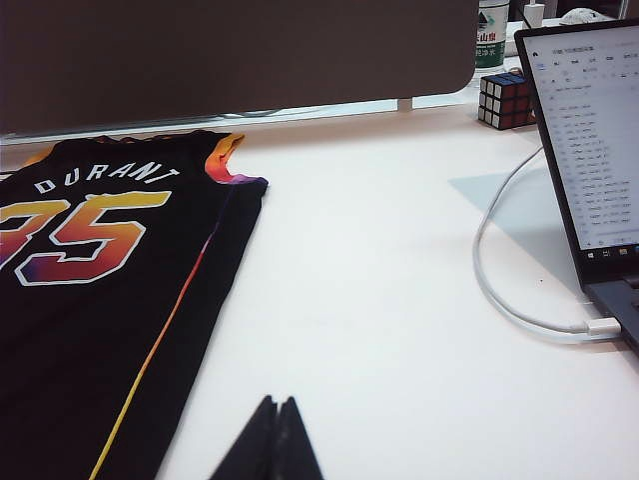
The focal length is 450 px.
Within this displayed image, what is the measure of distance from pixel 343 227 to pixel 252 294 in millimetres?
119

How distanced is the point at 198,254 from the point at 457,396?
0.254m

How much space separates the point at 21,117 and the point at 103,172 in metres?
0.255

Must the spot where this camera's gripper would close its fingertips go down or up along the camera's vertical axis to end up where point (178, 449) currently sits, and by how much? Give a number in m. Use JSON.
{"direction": "down", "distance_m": 0.078}

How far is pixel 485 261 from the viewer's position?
0.368 metres

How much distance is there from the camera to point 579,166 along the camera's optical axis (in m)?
0.338

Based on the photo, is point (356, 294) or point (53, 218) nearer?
point (356, 294)

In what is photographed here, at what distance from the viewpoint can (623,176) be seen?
333 millimetres

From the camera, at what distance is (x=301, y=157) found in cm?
59.2

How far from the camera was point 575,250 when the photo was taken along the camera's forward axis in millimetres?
323

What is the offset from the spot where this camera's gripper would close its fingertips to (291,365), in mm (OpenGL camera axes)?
(-13, -45, -197)

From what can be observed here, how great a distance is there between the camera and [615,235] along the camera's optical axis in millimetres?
323

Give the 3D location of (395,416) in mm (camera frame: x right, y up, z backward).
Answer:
(39, -99, -254)

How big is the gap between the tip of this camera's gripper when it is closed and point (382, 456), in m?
0.163

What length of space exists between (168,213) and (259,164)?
14.5 cm

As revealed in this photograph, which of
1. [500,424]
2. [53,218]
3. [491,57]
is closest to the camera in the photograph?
[500,424]

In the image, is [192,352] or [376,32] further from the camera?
[376,32]

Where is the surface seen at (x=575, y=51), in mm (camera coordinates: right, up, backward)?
(199, 149, -363)

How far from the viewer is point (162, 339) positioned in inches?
12.74

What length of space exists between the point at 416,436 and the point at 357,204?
0.873ft

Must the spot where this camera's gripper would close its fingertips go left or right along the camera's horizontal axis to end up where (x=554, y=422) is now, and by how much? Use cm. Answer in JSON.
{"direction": "right", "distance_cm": 13.1}

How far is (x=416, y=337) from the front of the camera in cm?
30.3

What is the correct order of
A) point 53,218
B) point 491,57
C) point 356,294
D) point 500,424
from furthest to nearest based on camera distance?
1. point 491,57
2. point 53,218
3. point 356,294
4. point 500,424

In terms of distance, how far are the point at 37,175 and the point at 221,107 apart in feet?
0.897

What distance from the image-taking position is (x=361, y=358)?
29.3 centimetres

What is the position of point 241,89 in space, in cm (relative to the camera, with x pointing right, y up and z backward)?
(-12.8, 22.7, -69.3)

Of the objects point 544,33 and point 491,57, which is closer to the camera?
point 544,33
